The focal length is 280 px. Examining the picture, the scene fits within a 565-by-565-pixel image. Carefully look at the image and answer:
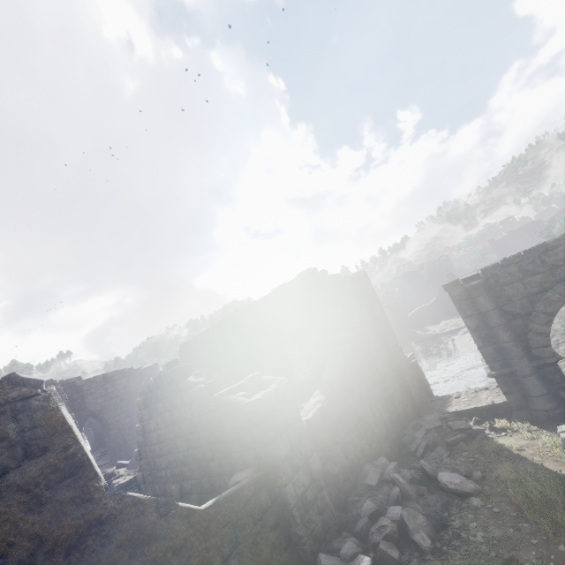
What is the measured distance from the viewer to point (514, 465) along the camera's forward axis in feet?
25.4

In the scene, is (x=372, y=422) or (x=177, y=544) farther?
(x=372, y=422)

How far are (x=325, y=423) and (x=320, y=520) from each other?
2362mm

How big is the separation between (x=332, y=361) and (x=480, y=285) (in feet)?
20.8

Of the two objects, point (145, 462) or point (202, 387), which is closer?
point (202, 387)

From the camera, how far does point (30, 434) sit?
3877 mm

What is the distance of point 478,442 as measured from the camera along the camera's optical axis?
9188 mm

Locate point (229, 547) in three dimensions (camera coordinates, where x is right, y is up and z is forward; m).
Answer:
(-0.94, -4.67, 4.98)

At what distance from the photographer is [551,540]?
5047 mm

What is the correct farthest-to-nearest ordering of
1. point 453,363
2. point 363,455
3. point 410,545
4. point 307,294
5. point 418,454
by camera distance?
point 453,363 > point 307,294 > point 418,454 > point 363,455 > point 410,545

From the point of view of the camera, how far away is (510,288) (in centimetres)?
1054

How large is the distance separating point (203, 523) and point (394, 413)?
941cm

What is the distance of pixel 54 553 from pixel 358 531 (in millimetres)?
5685

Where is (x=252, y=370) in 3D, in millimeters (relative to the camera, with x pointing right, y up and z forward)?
(-2046, -6078, 19547)

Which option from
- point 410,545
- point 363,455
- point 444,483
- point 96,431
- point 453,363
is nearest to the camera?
point 410,545

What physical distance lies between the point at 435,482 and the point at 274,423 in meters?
4.96

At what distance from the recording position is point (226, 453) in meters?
7.51

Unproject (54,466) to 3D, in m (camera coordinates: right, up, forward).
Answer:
(-3.13, -2.53, 3.88)

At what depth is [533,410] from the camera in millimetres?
10094

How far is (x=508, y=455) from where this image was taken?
8.23m

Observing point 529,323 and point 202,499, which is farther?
point 529,323

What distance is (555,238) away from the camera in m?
10.0

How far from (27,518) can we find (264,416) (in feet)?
13.0
